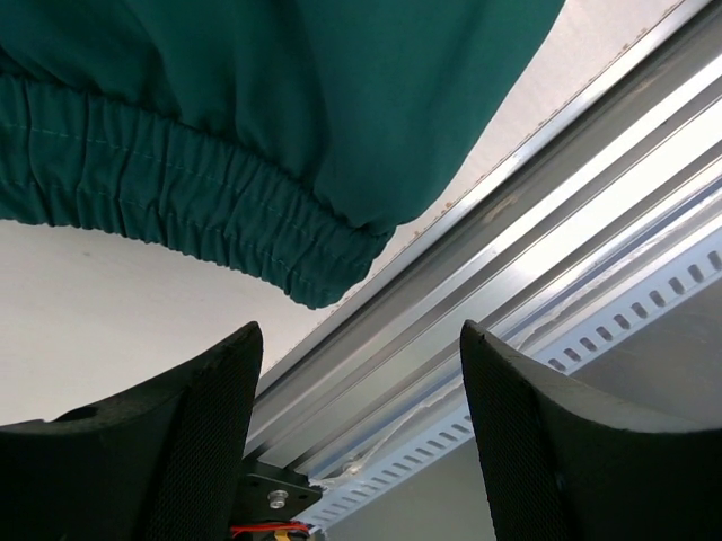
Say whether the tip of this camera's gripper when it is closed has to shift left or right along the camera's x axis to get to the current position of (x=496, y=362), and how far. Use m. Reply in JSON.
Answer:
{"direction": "right", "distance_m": 0.034}

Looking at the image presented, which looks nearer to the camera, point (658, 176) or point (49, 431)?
point (49, 431)

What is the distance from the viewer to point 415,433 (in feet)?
0.948

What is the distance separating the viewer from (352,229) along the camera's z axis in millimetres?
134

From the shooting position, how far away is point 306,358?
0.770 ft

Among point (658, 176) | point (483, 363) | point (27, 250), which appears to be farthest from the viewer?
point (658, 176)

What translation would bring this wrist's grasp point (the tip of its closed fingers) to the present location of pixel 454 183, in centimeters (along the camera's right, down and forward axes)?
(3.8, -5.5, 3.1)

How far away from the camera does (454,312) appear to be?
0.744ft

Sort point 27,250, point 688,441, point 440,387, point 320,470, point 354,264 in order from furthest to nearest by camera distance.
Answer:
point 320,470
point 440,387
point 27,250
point 354,264
point 688,441

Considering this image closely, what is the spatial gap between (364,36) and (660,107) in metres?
0.137

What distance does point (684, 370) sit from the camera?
0.296 metres

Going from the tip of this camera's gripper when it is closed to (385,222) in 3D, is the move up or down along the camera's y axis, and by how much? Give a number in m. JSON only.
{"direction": "up", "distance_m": 0.033}

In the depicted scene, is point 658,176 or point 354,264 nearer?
point 354,264

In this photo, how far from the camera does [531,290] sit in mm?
226

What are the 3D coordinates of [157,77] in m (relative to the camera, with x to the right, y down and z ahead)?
(-0.055, -0.053, 0.117)

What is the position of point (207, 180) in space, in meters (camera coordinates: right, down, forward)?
(-0.049, -0.029, 0.135)

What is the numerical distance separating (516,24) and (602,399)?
0.090m

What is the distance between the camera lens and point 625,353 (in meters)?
0.272

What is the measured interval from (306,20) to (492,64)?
0.048 metres

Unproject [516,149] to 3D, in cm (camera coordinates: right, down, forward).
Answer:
(6.1, -5.0, 17.6)

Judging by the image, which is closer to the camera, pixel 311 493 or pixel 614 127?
pixel 614 127

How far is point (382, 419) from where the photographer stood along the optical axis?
0.899 feet

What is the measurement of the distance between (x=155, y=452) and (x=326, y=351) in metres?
0.161

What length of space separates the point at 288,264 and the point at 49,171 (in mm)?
77

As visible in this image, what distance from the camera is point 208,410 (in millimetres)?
98

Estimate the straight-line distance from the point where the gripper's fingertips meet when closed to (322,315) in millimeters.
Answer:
66

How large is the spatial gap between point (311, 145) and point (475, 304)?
0.134m
